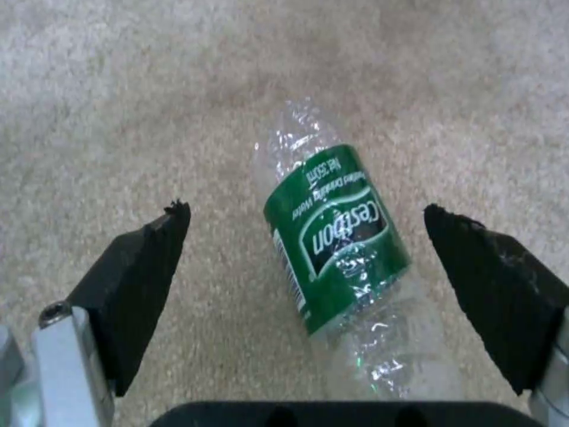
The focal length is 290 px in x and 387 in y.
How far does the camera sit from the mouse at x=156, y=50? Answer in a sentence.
The camera can't see the mouse from here.
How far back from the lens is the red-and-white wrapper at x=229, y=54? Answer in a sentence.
The camera can't see the red-and-white wrapper from here.
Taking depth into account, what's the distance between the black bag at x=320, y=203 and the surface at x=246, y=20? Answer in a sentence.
No black bag in view, so I can't say.
